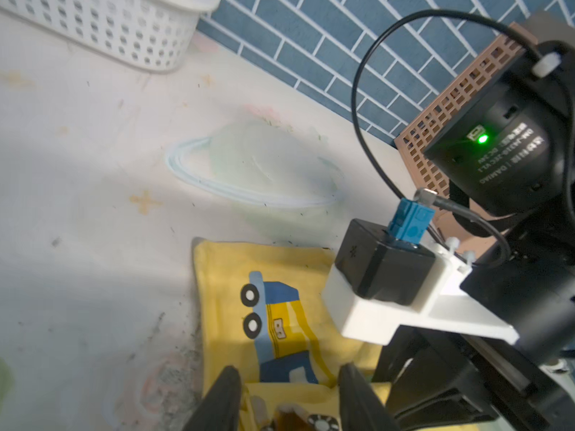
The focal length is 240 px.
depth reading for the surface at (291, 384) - 16 cm
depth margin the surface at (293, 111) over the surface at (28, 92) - 22 cm
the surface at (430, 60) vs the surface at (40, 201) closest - the surface at (40, 201)
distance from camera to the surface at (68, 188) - 18 cm
